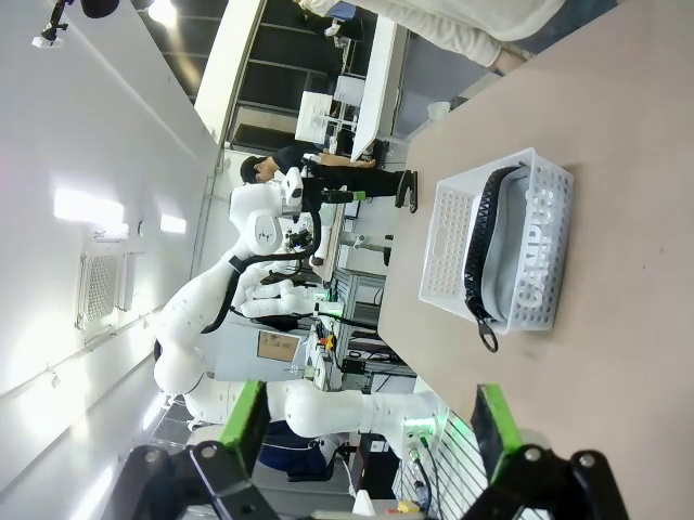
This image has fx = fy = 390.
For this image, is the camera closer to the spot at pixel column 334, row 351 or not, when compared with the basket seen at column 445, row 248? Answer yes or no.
No.
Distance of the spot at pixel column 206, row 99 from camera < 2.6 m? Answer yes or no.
No.
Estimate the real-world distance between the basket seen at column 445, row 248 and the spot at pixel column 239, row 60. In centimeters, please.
Around 569.7 cm.
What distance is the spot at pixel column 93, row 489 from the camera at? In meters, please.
Around 2.505 m.
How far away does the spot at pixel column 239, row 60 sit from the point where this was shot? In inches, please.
Around 201.6 in.
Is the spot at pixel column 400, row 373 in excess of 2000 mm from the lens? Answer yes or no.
Yes.
